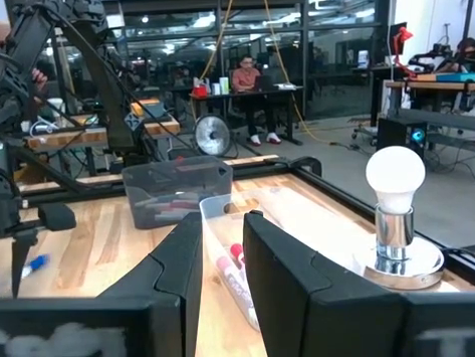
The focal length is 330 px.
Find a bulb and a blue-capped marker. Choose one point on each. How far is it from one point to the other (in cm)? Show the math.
Bulb: pixel (396, 171), depth ~ 35.5 cm
Blue-capped marker: pixel (36, 264), depth ~ 48.4 cm
Offset across the image ~ 47.8 cm
Depth offset = 48.4 - 35.5 = 12.9 cm
Total distance = sqrt(offset across the image**2 + depth offset**2) = sqrt(47.8**2 + 12.9**2) = 49.5 cm
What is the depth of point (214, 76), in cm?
398.4
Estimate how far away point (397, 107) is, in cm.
338.6
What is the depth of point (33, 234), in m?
0.415
